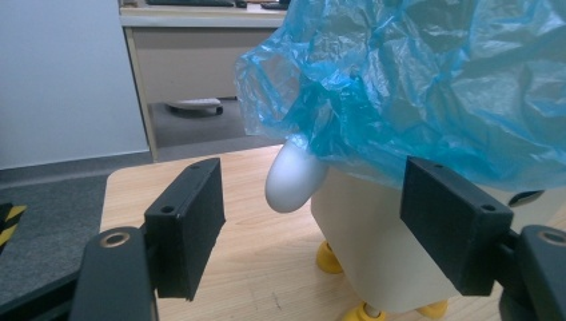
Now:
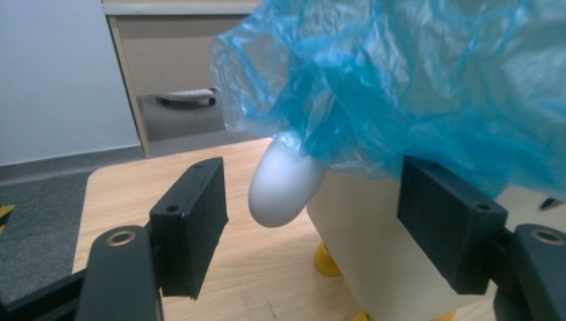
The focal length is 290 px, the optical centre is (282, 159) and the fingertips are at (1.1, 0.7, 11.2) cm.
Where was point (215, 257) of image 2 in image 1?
[225, 253]
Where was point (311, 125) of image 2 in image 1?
[316, 129]
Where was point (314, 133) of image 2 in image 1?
[318, 136]
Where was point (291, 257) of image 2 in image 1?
[295, 255]
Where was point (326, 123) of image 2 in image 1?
[328, 129]
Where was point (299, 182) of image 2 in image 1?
[307, 175]
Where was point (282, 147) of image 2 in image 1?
[293, 146]
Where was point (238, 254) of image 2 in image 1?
[246, 251]
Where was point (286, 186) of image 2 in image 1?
[293, 178]
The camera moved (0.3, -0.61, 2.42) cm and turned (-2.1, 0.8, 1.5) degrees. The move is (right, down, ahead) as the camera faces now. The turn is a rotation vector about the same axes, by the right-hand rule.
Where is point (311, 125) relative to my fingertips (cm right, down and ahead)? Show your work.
Same point in image 1: (316, 129)
Lens distortion: small
Corrected for the turn = (316, 129) rotated by (2.1, -0.8, -1.5) degrees = (311, 117)
Shift in y = 117 − 125 = -8 px, too small to triangulate
Depth ≈ 10.7 cm
Right of the camera = (x − centre x) × depth / focal length = (311 − 282) × 10.7 / 290 = 1.1 cm
Down from the camera = (y − centre y) × depth / focal length = (125 − 159) × 10.7 / 290 = -1.3 cm
Offset = (right, down, depth) − fingertips = (1.1, -1.3, 10.7) − (1.1, 0.7, 11.2) = (0.0, -2.0, -0.5) cm
Would the fingertips close on that exact spot? no
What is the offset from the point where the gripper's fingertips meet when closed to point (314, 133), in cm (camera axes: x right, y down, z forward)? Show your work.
Same point in image 1: (318, 136)
Lens distortion: small, but the point shifts too little to triangulate reliably
Depth ≈ 10.7 cm
Right of the camera = (x − centre x) × depth / focal length = (314 − 282) × 10.7 / 290 = 1.2 cm
Down from the camera = (y − centre y) × depth / focal length = (133 − 159) × 10.7 / 290 = -1.0 cm
Offset = (right, down, depth) − fingertips = (1.2, -1.0, 10.7) − (1.1, 0.7, 11.2) = (0.1, -1.7, -0.5) cm
Would the fingertips close on that exact spot? maybe
